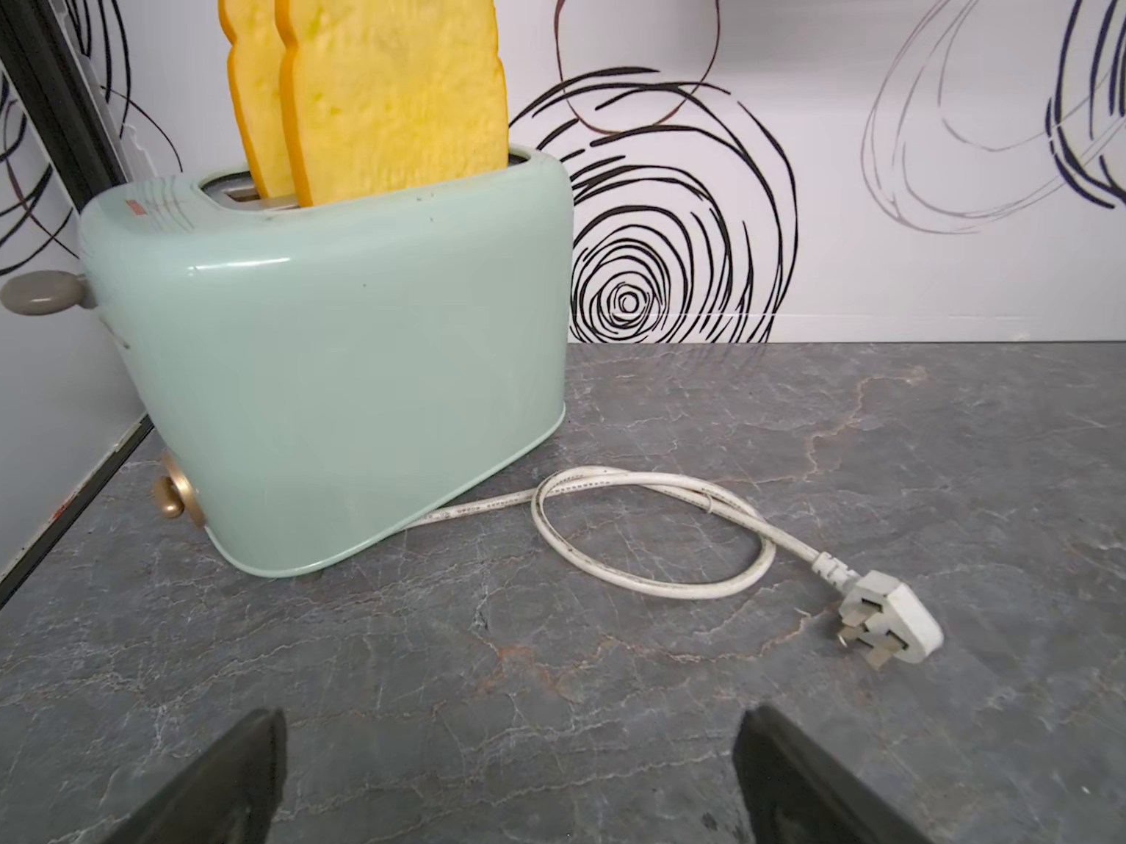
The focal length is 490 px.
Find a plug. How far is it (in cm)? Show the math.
Pixel: (883, 613)
Opposite edges: (860, 640), (917, 597)
Size in the image = √((917 − 860)² + (640 − 597)²) = 71 px
Physical size ≈ 3.1 cm
Depth = focal length × physical size / size in the image = 490 × 3.1 / 71 = 21.4 cm
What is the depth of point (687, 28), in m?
0.363
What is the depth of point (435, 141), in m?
0.226
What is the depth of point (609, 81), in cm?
38.3
